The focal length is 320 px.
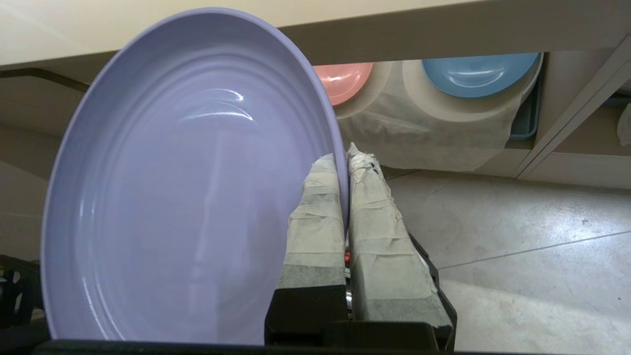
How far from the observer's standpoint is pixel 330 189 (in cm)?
11.0

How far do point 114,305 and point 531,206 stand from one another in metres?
1.085

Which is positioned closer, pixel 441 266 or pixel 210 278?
pixel 210 278

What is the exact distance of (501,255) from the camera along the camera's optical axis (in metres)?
0.969

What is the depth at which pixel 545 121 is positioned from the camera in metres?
0.527

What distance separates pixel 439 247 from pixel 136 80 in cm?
104.0

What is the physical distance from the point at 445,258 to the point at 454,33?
0.925 m

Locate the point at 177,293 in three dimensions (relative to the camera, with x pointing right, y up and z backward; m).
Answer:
(-0.075, -0.062, -0.171)

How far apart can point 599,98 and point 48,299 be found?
539mm

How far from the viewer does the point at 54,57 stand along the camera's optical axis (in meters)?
0.447

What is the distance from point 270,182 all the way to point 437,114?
1.819ft

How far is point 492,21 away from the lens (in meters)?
0.231

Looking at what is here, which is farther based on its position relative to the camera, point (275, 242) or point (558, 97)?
point (558, 97)

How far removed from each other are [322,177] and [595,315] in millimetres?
1123

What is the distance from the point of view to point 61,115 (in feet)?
2.926

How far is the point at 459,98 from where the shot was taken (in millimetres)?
610

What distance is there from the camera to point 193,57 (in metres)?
0.182

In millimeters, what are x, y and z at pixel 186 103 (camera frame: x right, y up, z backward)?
(-77, 45, -188)

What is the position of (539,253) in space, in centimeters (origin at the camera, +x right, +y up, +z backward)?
(65.6, -21.8, -92.9)

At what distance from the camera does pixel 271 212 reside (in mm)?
158

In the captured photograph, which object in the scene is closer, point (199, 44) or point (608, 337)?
point (199, 44)

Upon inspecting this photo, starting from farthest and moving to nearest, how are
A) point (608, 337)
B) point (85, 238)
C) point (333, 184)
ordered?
point (608, 337) → point (85, 238) → point (333, 184)

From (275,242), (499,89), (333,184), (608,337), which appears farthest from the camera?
(608,337)
